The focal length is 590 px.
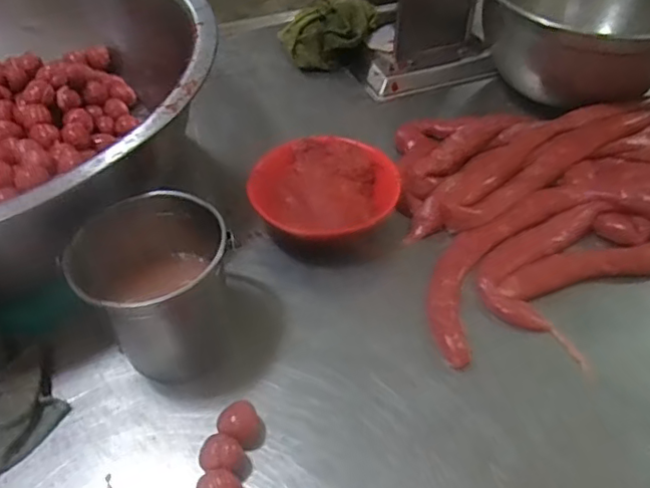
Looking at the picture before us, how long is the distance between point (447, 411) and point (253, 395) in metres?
0.179

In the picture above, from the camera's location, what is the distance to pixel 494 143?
756 millimetres

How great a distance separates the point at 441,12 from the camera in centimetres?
91.3

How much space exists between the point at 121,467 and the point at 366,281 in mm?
300

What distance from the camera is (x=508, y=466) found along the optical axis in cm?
49.7

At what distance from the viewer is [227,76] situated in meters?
0.938

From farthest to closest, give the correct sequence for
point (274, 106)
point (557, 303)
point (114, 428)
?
point (274, 106) > point (557, 303) > point (114, 428)

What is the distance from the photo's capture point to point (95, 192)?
605 mm

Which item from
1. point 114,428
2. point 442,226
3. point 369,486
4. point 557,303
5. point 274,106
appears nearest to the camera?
point 369,486

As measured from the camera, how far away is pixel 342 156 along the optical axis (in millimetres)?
709

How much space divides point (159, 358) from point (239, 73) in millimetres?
546

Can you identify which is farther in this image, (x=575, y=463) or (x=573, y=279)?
(x=573, y=279)

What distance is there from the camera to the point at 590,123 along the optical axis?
75.6 cm

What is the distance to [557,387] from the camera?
54.9cm

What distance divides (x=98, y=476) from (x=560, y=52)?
0.697 metres

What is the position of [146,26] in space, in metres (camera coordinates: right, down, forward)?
(-0.251, -0.306, 0.830)

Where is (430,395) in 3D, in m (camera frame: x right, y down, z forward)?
(0.097, 0.138, 0.542)

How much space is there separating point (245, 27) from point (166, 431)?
755 mm

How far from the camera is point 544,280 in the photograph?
24.07 inches

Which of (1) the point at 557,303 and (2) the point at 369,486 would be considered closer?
(2) the point at 369,486

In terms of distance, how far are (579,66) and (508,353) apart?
0.396 metres

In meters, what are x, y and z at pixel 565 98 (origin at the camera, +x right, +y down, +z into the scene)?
(0.322, -0.195, 0.795)
